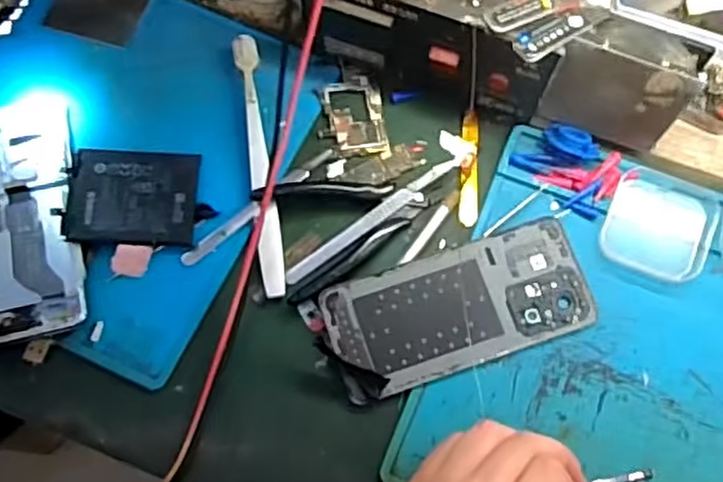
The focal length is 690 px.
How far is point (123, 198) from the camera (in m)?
0.434
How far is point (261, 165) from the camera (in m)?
0.440
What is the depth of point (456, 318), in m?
0.412
